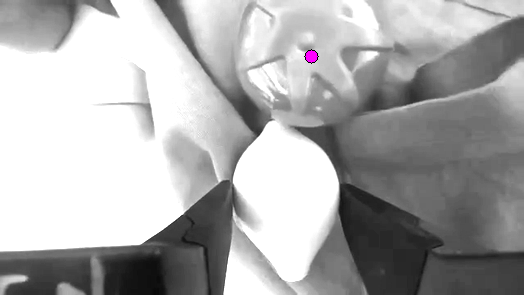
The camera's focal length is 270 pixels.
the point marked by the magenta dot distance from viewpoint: 8 cm
